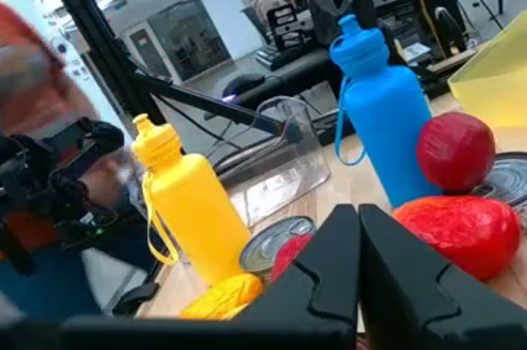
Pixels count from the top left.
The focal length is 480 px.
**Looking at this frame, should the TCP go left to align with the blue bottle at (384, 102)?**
no

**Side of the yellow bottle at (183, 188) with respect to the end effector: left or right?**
left

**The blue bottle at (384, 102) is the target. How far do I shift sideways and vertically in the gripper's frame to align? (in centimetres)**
right by 5.3 centimetres; down by 5.9 centimetres

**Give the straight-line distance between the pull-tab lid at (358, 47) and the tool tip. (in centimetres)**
around 33.3 centimetres

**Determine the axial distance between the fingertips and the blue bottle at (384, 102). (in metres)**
around 0.316 metres

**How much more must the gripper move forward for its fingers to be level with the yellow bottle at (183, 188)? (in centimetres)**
around 33.1 centimetres

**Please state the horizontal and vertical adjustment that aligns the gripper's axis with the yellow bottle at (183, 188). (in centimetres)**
left by 14.0 centimetres; down by 15.2 centimetres

